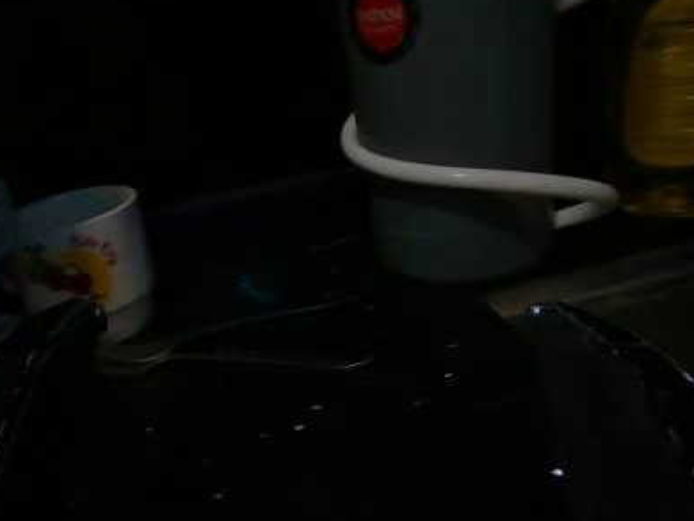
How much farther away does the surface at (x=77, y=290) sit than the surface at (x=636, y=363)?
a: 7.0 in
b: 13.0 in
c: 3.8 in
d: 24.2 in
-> b: 13.0 in
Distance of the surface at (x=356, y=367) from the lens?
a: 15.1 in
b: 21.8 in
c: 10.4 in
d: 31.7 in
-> a: 15.1 in
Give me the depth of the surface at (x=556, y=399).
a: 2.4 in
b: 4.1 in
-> b: 4.1 in
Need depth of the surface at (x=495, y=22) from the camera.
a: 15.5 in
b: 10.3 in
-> a: 15.5 in
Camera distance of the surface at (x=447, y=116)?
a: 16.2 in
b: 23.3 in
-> a: 16.2 in
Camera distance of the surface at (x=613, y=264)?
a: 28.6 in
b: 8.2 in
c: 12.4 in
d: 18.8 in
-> d: 18.8 in
